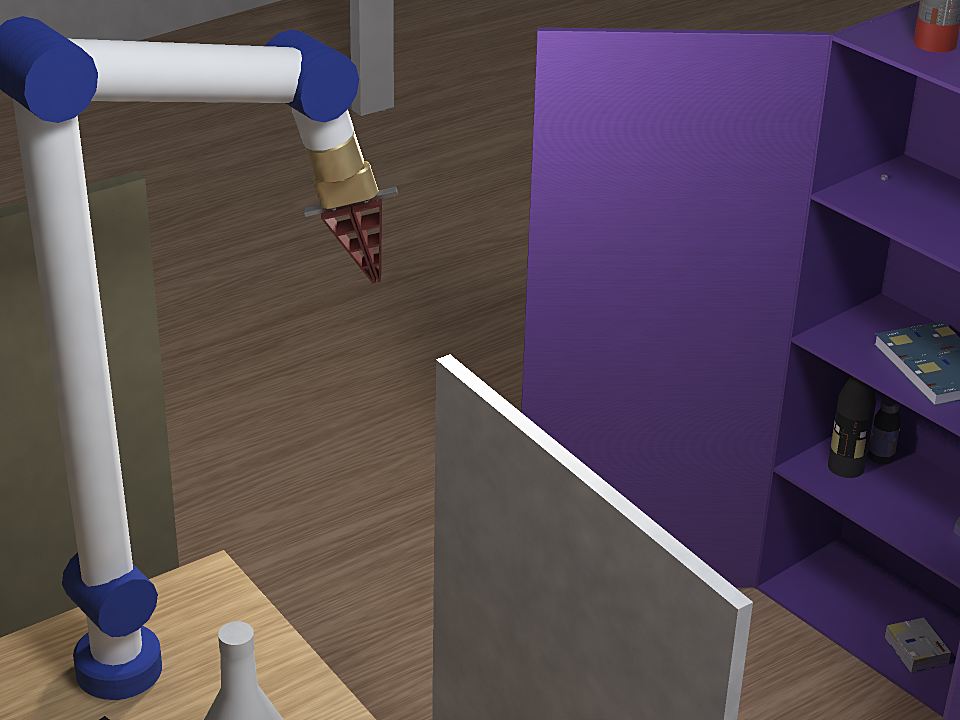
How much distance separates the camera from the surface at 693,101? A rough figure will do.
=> 2.7 metres.
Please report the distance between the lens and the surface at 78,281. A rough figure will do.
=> 1.7 metres.
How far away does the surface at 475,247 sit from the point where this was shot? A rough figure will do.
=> 4.1 metres.
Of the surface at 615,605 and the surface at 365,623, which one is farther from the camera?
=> The surface at 365,623.
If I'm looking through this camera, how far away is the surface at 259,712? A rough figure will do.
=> 1.6 metres.
